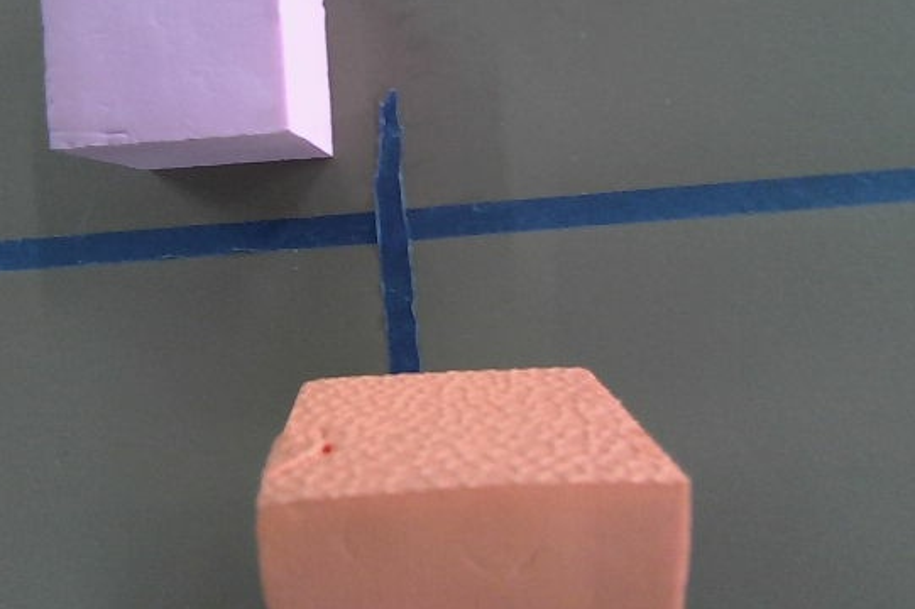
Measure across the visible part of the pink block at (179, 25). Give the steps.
Actual size ≈ 8.0 cm
Opposite edges: (42, 35), (325, 15)
Size in the image = √((325 - 42)² + (35 - 15)²) = 284 px
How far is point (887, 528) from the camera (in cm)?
22.8
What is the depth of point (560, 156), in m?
0.240
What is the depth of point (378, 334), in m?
0.241
